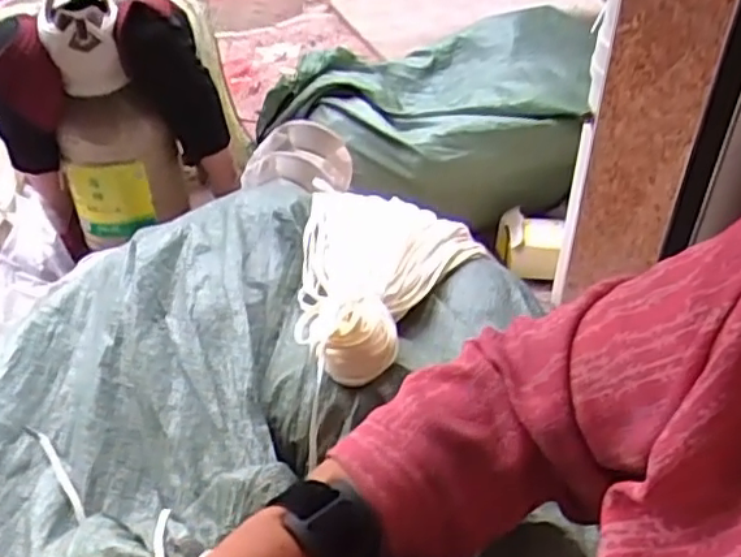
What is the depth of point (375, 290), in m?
0.86
